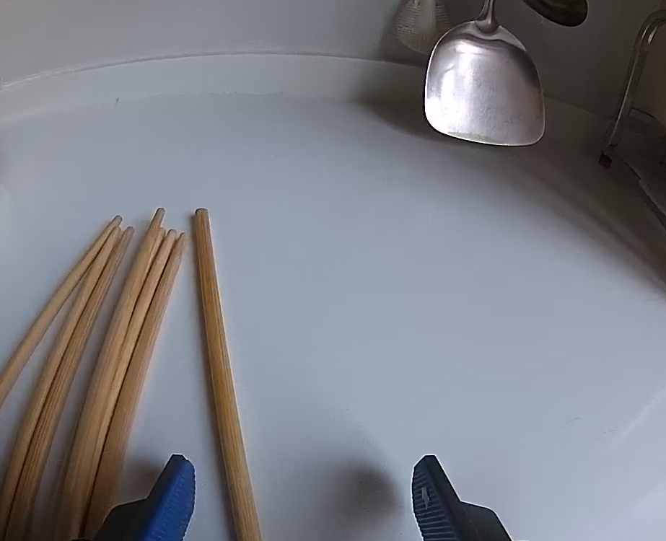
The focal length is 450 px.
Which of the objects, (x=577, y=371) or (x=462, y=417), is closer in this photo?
(x=462, y=417)

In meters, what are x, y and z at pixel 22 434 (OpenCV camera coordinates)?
(-0.106, 0.051, 0.116)

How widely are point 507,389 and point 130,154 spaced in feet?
0.910

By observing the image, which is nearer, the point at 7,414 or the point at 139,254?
the point at 7,414

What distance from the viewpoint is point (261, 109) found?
354 millimetres

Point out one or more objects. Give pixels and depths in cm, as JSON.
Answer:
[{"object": "wall", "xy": [229, 64], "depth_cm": 37.6}, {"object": "metal spatula", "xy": [485, 82], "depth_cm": 29.0}]

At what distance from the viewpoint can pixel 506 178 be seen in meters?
0.290

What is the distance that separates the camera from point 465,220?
0.241 m

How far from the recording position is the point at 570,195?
0.289 meters

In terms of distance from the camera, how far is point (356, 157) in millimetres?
288

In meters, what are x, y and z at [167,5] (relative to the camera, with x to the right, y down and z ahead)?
(-0.146, -0.260, 0.347)

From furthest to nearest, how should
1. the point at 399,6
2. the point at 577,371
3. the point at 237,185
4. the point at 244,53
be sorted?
the point at 244,53
the point at 399,6
the point at 237,185
the point at 577,371

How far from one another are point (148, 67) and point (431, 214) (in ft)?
1.040

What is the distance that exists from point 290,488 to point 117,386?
0.069m

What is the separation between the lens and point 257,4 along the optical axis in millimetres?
348

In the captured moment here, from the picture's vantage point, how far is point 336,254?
0.206 m

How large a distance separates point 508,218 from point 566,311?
7.7 cm

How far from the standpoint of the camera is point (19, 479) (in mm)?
106
